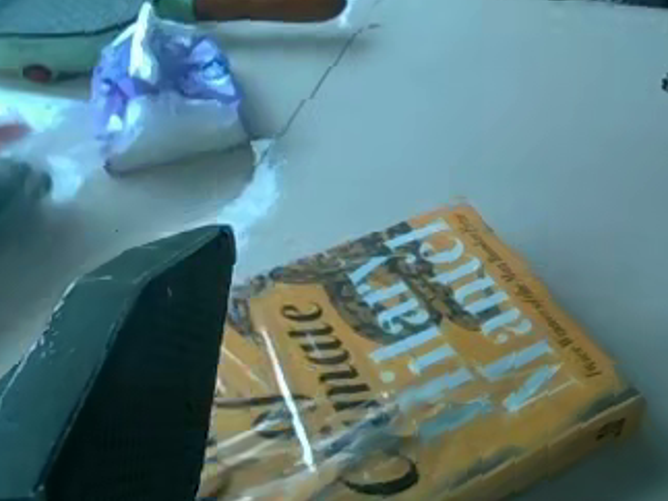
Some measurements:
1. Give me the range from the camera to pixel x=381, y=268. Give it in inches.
That's 16 in.
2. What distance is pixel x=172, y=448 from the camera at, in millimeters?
That's 81 mm.
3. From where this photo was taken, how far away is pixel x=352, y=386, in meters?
The camera is 0.35 m from pixel x=352, y=386.
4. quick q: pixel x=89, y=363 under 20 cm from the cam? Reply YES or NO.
YES
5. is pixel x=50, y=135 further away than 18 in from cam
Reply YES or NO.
YES
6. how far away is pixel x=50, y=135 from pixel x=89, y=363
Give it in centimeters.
I get 56 cm.
